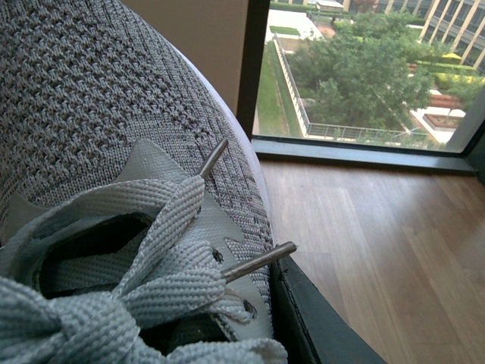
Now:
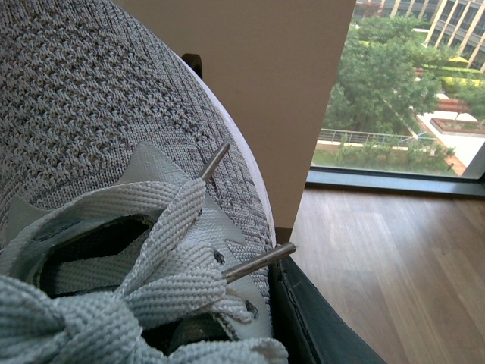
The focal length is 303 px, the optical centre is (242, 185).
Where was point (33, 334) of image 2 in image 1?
on the gripper
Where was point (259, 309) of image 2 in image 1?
on the gripper
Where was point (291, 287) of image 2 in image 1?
on the gripper
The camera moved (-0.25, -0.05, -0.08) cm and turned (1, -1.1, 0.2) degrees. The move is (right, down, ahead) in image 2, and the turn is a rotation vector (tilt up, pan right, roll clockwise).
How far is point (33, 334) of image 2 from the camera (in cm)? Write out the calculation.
Same point in image 1: it moves with the camera, so can't triangulate
Depth ≈ 5.6 cm
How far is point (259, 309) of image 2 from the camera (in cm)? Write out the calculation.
Same point in image 1: it moves with the camera, so can't triangulate
Depth ≈ 7.2 cm
